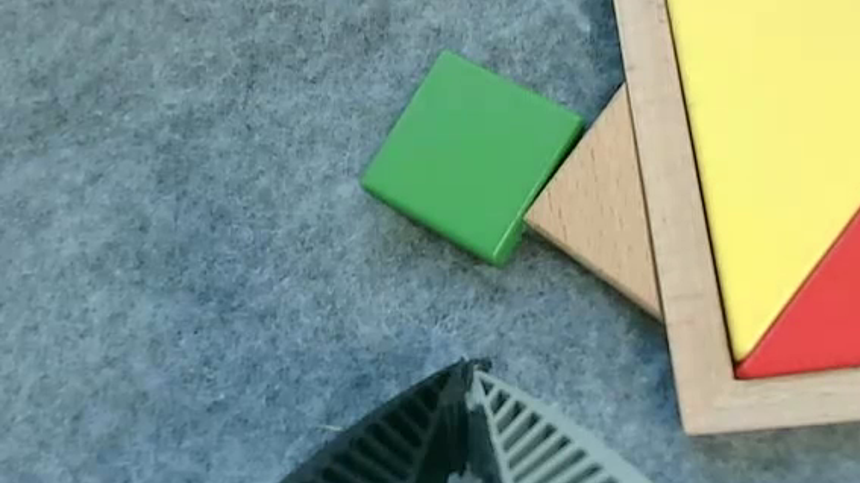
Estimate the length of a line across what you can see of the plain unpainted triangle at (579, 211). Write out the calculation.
Physical span ~ 2.4 cm
Opposite edges: (525, 220), (643, 201)
Apparent span = sqrt((643 - 525)**2 + (220 - 201)**2) = 120 px
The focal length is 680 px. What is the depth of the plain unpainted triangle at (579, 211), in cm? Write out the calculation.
Depth = focal length * physical span / apparent span = 680 * 2.4 / 120 = 13.6 cm
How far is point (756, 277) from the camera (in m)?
0.126
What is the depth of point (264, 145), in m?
0.173
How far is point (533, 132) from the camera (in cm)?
14.3
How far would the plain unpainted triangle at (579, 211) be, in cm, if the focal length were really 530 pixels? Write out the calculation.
Depth = focal length * physical span / apparent span = 530 * 2.4 / 120 = 10.6 cm
